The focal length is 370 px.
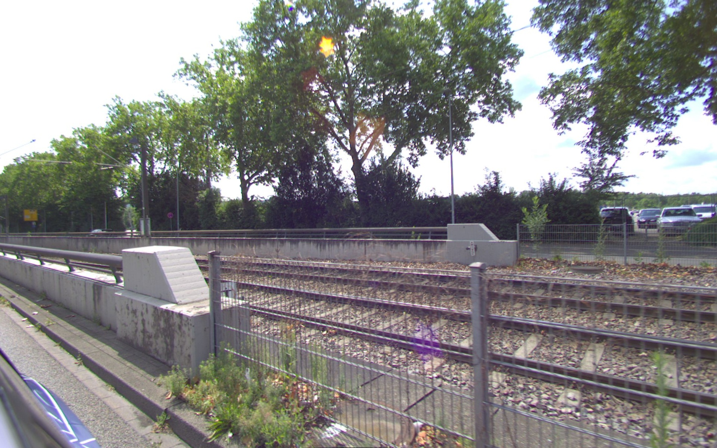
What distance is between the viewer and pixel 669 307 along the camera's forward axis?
6305 millimetres

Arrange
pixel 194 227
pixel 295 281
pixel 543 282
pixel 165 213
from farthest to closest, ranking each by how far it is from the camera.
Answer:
pixel 165 213 > pixel 194 227 > pixel 295 281 > pixel 543 282

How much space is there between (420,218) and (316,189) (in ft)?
41.6

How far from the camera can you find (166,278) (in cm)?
1228

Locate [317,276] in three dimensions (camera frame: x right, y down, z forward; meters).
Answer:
(-1.12, 1.66, 11.87)

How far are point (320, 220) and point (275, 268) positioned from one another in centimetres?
1607

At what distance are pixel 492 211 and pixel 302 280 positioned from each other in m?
14.2

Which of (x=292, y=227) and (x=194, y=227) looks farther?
(x=194, y=227)

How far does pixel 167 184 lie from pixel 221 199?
1107 cm

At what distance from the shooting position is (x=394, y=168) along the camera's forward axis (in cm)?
2498

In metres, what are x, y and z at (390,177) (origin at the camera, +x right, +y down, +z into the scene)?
(2.46, -2.92, 24.83)

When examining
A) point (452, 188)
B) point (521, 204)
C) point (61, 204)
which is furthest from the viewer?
point (61, 204)

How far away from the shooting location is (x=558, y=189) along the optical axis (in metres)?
19.3

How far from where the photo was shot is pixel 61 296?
6278mm

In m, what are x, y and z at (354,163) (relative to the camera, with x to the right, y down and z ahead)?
(0.11, -4.18, 27.18)

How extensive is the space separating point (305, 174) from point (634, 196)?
22.0 metres

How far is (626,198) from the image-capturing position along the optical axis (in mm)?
17559

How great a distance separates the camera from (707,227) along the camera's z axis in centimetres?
1596

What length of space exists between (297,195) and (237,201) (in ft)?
31.6

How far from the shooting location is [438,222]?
22531mm

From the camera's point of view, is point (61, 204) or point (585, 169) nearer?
point (585, 169)

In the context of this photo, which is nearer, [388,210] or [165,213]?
[388,210]

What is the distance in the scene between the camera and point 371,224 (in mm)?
26105
